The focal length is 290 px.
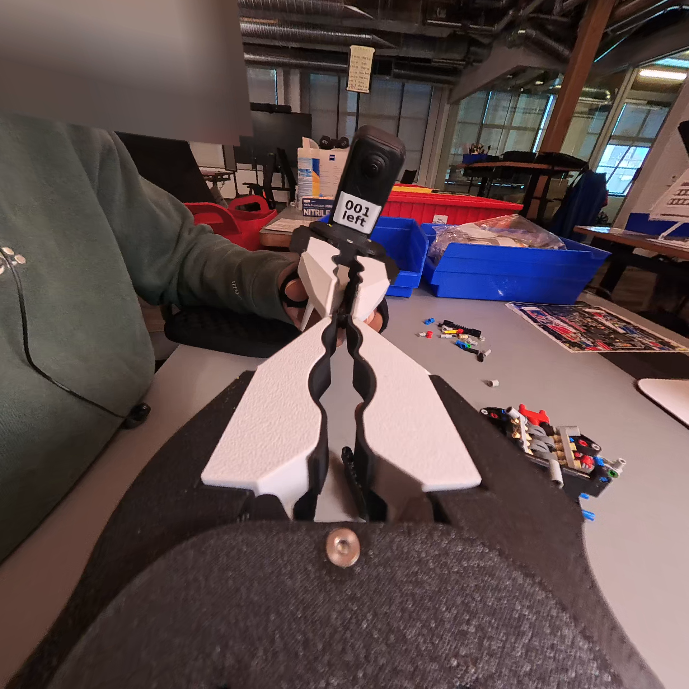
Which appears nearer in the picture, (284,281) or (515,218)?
(284,281)

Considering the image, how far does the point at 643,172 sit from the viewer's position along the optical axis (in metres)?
3.722

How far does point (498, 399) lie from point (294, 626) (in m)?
0.313

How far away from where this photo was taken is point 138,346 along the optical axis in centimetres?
26.9

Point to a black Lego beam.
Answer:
[352,481]

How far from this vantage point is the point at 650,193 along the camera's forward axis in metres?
3.665

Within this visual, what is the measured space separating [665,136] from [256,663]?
5.820 meters

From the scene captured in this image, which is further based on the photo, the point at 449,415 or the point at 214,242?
the point at 214,242

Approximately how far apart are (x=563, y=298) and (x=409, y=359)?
59.6 centimetres

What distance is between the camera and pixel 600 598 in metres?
0.047

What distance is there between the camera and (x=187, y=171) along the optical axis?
1107mm

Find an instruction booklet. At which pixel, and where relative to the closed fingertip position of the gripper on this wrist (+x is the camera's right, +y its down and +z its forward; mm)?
(596, 328), offset (414, -12, 322)

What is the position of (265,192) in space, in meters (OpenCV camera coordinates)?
(-1.095, -2.113, 4.019)

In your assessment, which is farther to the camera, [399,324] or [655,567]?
[399,324]

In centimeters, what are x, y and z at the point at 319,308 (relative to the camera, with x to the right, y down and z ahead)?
(-1.4, -2.0, 16.4)

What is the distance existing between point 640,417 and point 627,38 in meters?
6.319

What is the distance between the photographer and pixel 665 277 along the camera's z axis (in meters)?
1.718

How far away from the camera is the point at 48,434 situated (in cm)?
18.3

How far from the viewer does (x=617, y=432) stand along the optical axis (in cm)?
27.3
